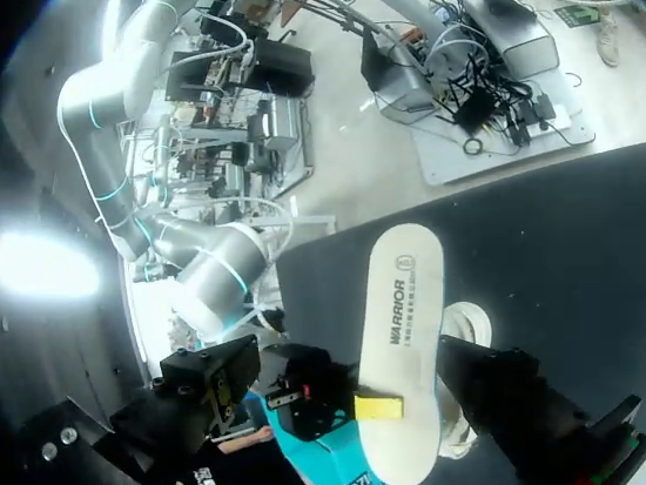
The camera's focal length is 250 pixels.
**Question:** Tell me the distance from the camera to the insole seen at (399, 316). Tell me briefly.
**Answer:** Close to 184 mm.

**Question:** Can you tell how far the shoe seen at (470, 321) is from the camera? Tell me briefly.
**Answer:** Maybe 262 mm.

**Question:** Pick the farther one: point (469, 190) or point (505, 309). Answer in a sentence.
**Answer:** Point (469, 190) is the more distant one.

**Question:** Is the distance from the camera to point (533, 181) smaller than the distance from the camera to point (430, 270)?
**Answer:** No

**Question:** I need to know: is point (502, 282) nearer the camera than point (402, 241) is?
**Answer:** No

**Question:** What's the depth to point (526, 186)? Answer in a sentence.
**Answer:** The camera is 215 mm from point (526, 186).

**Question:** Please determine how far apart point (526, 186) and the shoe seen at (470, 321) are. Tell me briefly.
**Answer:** 182 mm or so.

